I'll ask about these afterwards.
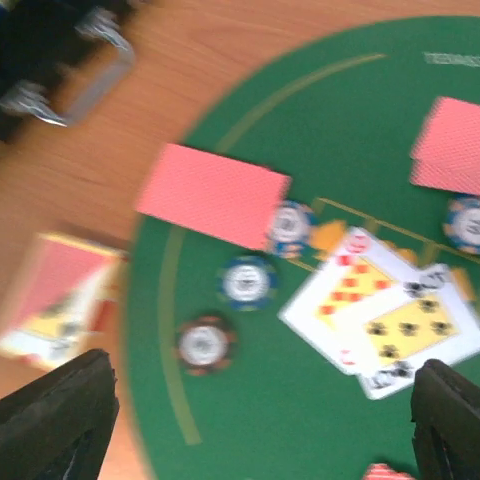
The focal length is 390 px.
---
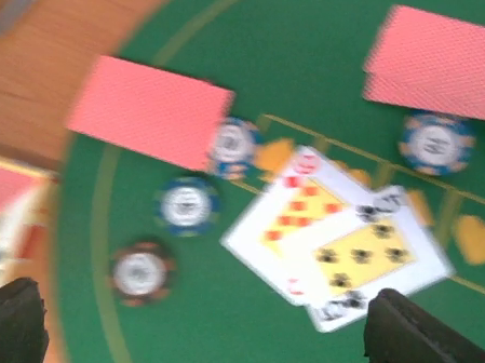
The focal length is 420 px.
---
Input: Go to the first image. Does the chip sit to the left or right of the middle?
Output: right
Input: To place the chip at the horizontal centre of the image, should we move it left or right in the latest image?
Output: left
